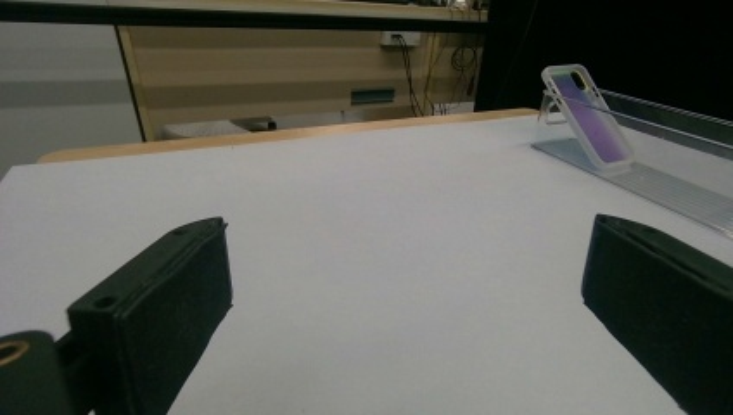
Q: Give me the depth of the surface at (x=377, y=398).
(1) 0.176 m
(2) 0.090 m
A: (1)
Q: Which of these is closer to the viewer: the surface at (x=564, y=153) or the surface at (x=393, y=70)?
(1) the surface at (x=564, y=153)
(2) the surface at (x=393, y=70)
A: (1)
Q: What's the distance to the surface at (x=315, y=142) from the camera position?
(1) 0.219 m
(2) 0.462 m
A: (2)
